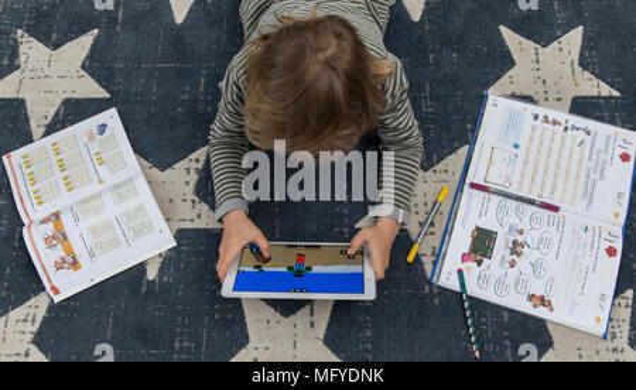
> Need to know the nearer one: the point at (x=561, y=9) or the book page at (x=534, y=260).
It looks like the book page at (x=534, y=260) is nearer.
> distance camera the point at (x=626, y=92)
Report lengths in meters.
That's 1.116 m.
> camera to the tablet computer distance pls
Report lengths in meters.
Roughly 0.949 m.
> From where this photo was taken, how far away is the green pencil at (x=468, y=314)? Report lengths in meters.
About 0.992 m from the camera.
